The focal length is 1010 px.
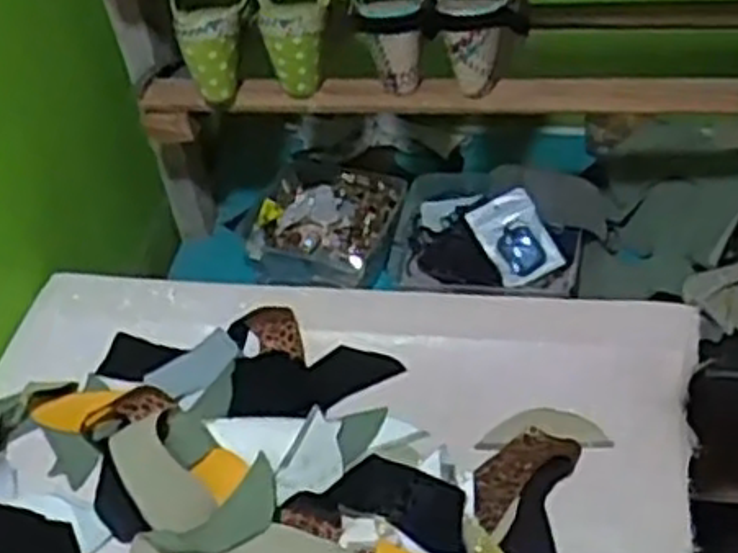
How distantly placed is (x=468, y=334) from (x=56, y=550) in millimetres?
380

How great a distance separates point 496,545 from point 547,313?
240 millimetres

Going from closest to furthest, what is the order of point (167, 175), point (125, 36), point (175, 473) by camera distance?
point (175, 473)
point (125, 36)
point (167, 175)

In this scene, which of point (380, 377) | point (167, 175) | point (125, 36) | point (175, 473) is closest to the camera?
point (175, 473)

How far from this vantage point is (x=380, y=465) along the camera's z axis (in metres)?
0.763

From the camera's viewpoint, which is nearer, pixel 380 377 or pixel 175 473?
pixel 175 473

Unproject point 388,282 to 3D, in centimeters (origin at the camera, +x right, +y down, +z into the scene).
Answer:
(2.2, 0.7, 107.4)

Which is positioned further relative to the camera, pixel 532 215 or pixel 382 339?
pixel 532 215

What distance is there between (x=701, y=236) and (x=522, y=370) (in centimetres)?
35.5

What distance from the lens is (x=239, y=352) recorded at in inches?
34.80

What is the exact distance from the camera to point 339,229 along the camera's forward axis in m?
1.102

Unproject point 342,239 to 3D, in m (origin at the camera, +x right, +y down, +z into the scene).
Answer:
(-0.027, -0.039, 1.102)

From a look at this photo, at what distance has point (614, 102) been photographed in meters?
0.941

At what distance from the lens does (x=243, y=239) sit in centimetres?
118.4

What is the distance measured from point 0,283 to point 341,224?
353 mm

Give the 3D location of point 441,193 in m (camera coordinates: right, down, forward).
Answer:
(0.085, -0.096, 1.185)

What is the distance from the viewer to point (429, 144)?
4.312 feet

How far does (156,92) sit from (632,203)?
531 millimetres

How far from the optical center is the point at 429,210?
1.155m

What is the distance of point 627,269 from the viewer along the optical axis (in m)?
1.114

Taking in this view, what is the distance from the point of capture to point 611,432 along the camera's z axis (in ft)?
2.639

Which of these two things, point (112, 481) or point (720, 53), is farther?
point (720, 53)

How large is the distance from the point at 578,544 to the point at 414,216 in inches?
19.81
